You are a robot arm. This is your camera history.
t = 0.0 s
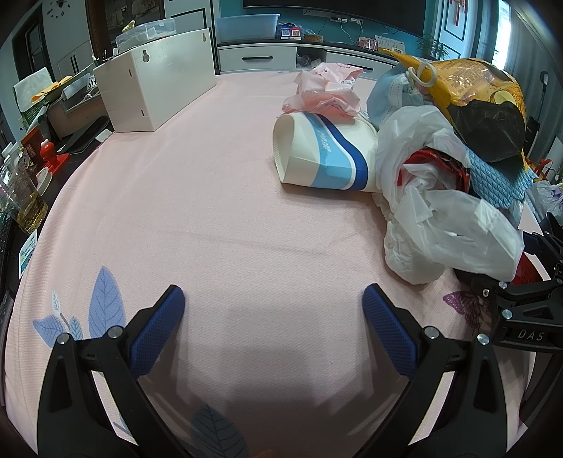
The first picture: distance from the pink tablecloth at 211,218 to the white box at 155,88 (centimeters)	20.7
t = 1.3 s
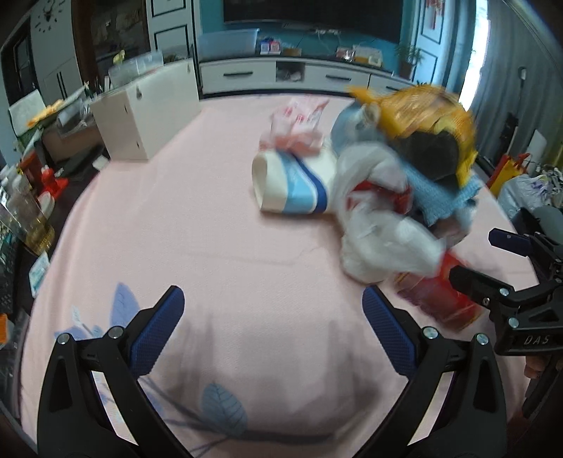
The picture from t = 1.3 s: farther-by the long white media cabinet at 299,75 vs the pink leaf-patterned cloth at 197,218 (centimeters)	128.4
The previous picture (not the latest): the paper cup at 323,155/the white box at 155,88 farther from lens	white box
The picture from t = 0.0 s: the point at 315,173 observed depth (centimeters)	13.5
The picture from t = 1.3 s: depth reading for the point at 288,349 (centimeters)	13.0
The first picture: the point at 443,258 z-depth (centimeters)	8.4
